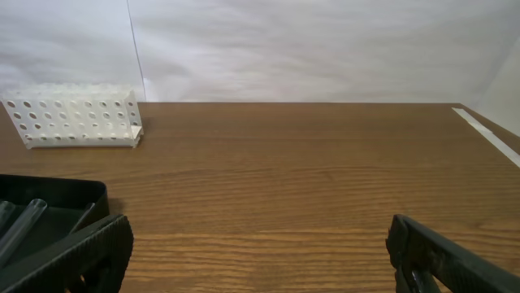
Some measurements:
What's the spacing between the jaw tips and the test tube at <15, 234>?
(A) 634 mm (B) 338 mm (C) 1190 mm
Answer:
(B) 338 mm
